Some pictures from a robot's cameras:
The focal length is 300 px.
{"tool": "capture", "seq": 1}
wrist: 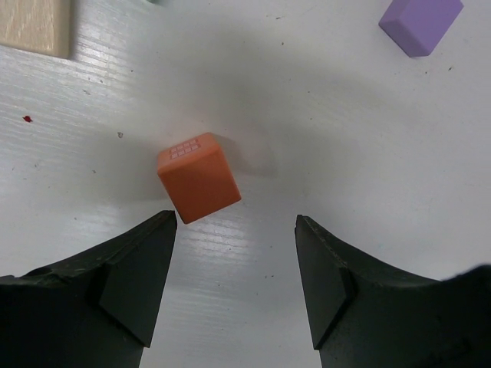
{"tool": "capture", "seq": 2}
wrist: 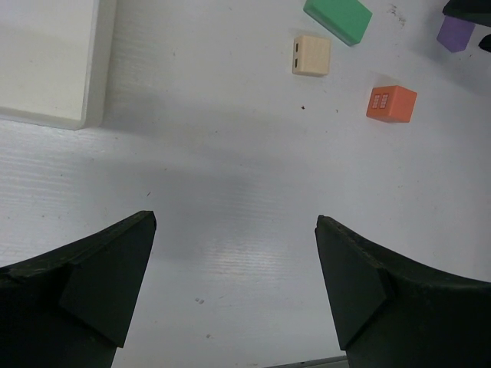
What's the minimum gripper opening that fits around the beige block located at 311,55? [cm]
~3.3 centimetres
